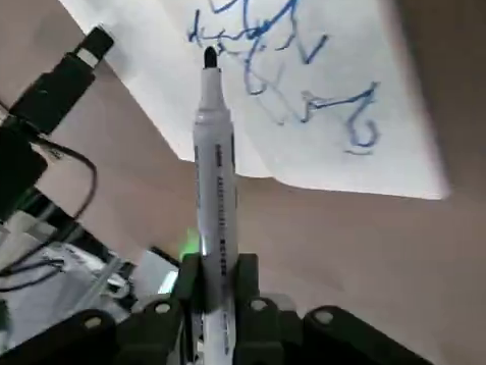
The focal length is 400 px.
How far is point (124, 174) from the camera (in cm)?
65.4
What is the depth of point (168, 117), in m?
0.391
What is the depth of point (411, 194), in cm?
27.1
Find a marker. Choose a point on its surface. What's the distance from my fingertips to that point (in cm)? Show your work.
Where the fingertips would meet: at (223, 269), depth ≈ 15.6 cm
Marker: at (213, 126), depth ≈ 13.3 cm
Forward = object depth − fingertip depth = 13.3 − 15.6 = -2.3 cm
Right of the fingertips ≈ -0.2 cm
Down from the fingertips ≈ -5.6 cm
Total distance = √(forward² + right² + down²) = √((-2.3)² + (-0.2)² + (-5.6)²) = 6.1 cm
